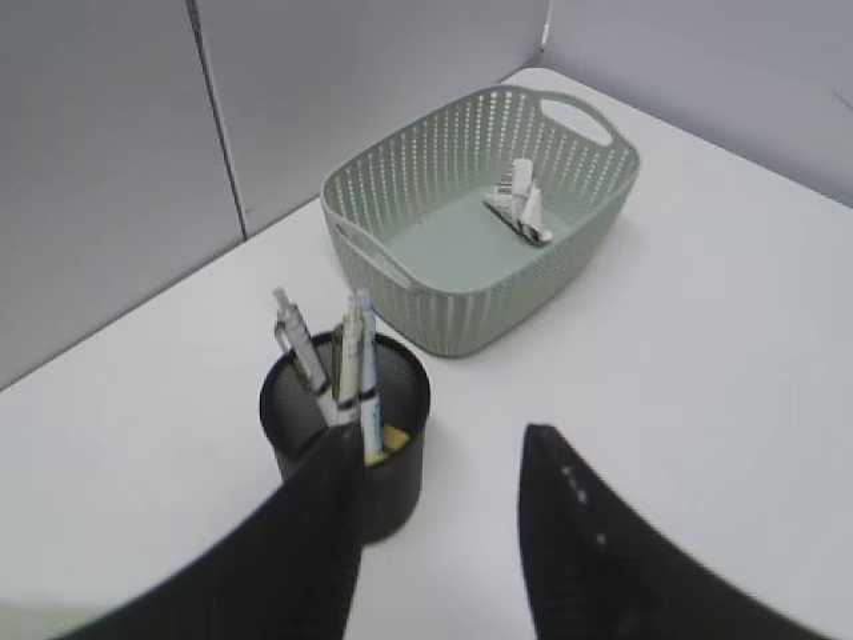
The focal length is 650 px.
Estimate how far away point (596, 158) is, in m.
0.506
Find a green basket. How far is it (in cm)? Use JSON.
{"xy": [413, 180], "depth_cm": 52.2}
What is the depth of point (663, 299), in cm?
49.3
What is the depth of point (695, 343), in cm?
46.7
